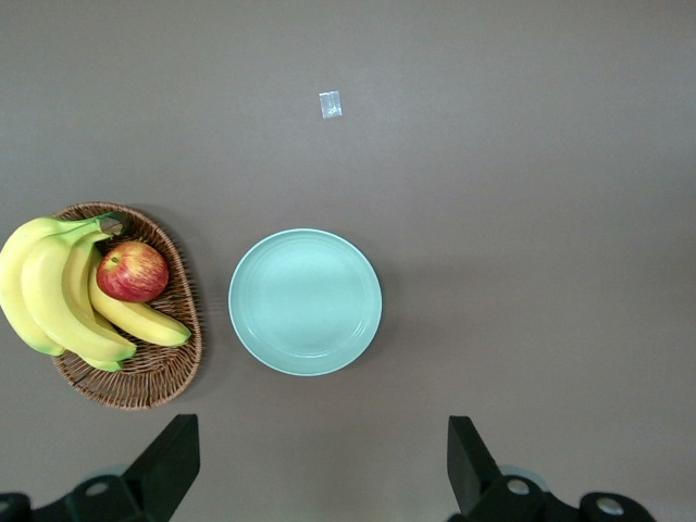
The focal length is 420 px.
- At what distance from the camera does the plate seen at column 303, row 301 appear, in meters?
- It's 0.563 meters away.
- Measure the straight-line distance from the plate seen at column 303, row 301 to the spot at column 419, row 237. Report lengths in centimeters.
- Around 17.4 centimeters, point to point.
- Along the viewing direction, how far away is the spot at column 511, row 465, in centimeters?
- It's roughly 61.2 centimeters from the lens.
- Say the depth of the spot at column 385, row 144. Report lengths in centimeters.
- Its depth is about 52.6 centimeters.
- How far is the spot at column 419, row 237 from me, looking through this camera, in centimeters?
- Approximately 54.9 centimeters.
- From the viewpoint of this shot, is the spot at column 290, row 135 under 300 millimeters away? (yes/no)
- no
